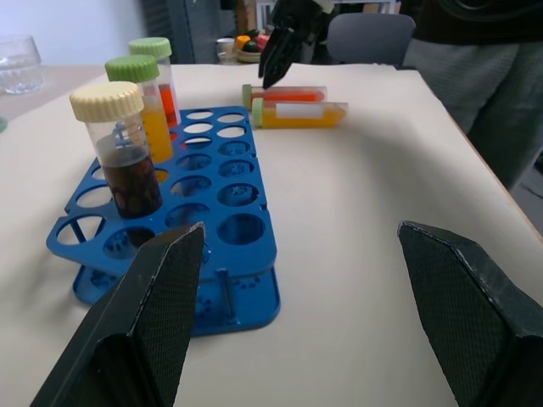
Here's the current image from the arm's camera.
> The spot at column 234, row 140 is how far from the camera, in inches?
11.4 inches.
> The spot at column 66, row 219 is how far from the camera, in inches?
8.1 inches.
> The spot at column 306, row 153 is how far from the camera, in inches?
14.4 inches.
> The spot at column 137, row 308 is how far from the camera, in inches?
2.4 inches.
> The spot at column 313, row 203 is how far from the camera, in inches?
11.4 inches.
> The spot at column 501, row 244 is how far from the camera, in inches?
9.7 inches.
